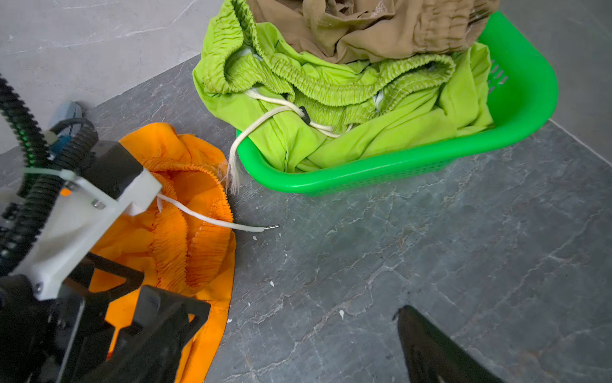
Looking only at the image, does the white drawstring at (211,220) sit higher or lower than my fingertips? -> Higher
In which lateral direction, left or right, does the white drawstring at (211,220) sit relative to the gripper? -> Left
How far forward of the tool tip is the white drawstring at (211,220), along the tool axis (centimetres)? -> 15.3 cm
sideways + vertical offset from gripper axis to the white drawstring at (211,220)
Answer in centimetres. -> Left by 9.3 cm; down by 5.6 cm
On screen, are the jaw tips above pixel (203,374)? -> Yes
